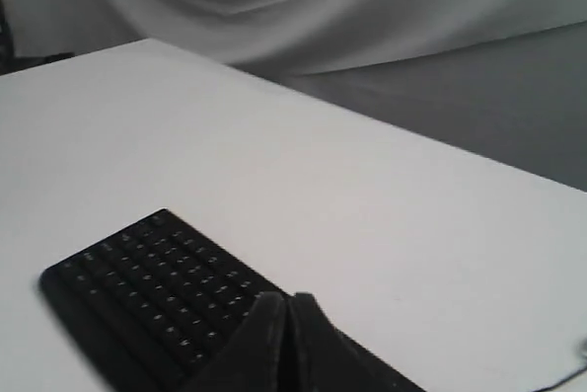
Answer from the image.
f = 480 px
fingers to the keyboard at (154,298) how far About 32.1 centimeters straight-line.
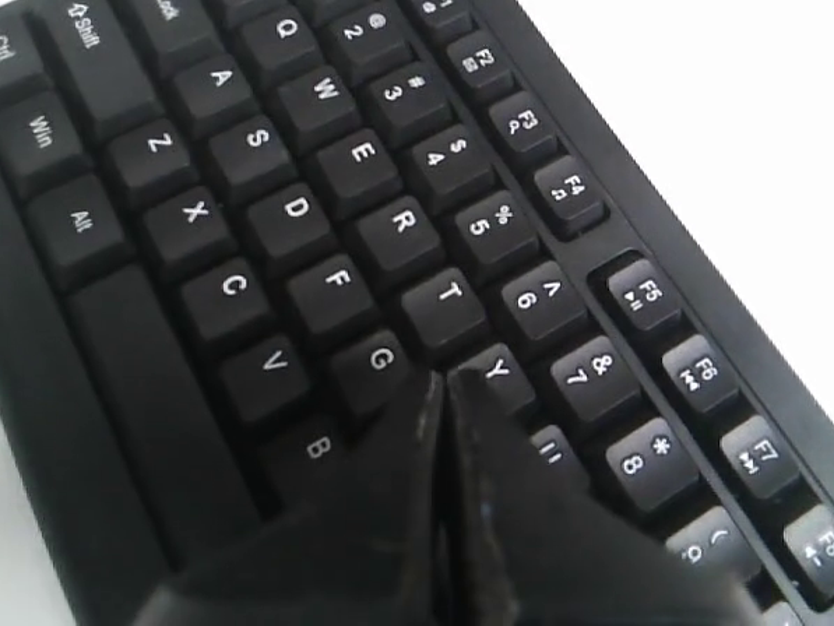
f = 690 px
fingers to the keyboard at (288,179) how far About 7.0 centimeters straight-line.
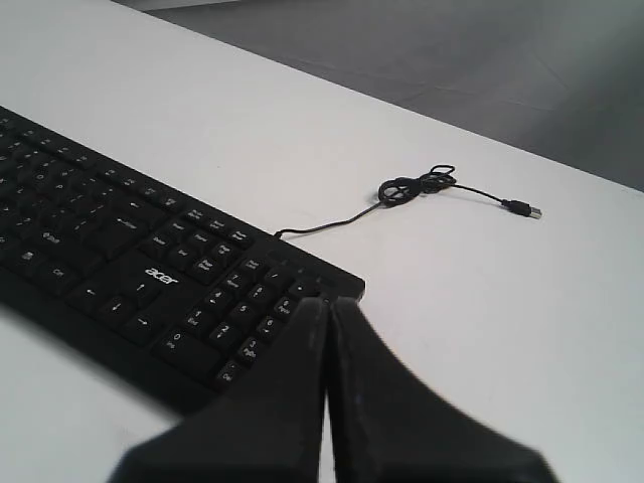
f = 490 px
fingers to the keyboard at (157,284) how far About 21.3 centimeters straight-line.
